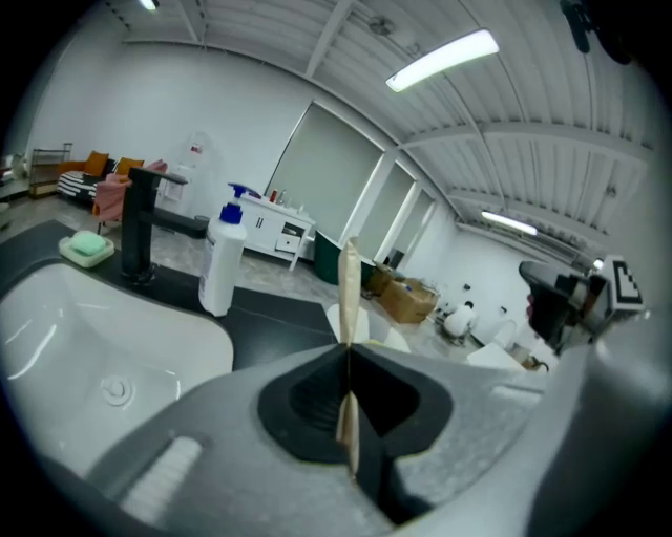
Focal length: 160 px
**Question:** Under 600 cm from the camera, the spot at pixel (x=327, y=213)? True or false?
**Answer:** True.

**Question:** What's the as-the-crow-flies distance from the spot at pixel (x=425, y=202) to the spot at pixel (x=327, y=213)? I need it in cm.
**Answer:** 231.9 cm.

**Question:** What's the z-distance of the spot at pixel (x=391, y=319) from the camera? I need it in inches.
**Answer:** 87.2 in.

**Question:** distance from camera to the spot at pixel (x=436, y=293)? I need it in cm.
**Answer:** 235.1 cm.

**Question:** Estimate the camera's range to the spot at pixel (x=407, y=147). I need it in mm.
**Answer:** 2194 mm.

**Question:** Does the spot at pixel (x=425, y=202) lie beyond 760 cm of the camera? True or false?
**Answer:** False.

